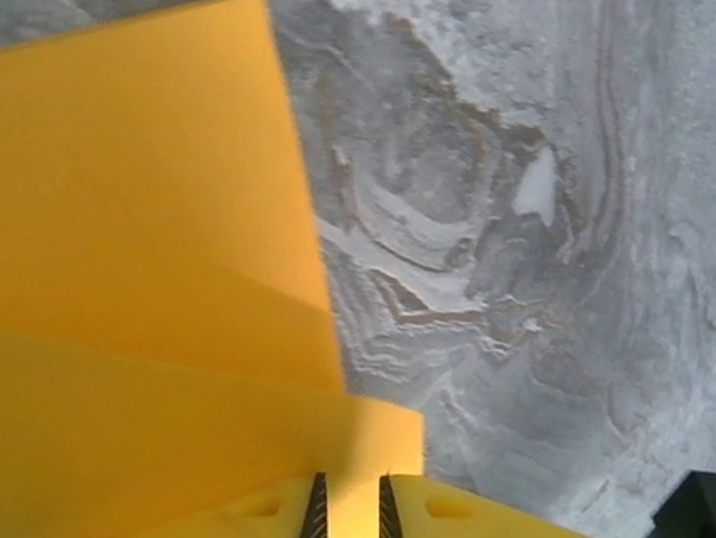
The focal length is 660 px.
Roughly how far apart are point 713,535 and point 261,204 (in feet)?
0.450

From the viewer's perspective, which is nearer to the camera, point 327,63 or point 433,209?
point 327,63

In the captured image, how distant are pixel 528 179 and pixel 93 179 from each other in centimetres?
10.7

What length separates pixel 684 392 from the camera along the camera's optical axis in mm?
317

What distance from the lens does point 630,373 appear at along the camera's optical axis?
0.249 meters

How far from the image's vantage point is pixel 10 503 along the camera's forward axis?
73 millimetres

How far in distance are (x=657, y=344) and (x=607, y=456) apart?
0.161 feet

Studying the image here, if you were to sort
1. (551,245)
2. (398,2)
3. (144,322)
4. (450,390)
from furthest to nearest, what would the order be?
(551,245), (450,390), (398,2), (144,322)

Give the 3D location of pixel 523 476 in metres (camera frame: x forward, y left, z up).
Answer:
(0.195, -0.048, -0.061)

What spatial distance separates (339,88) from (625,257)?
0.145 m

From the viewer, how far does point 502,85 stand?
136mm

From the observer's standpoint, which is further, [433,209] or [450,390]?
[450,390]

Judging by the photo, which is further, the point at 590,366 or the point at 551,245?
the point at 590,366

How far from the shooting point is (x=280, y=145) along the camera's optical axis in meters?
0.094

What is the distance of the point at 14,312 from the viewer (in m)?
0.071

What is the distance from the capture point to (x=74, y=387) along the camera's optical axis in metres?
0.075

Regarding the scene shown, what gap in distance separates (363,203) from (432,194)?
2.0cm

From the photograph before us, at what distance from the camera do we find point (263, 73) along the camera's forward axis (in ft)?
0.291

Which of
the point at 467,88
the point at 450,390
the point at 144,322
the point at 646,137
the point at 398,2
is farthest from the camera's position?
the point at 646,137

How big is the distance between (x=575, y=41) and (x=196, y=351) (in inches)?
4.61

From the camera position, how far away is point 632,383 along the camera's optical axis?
25.2cm

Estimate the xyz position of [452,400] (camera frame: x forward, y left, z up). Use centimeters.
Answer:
(15.2, -2.2, -3.0)

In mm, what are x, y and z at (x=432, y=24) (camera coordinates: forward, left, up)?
(115, -13, 43)
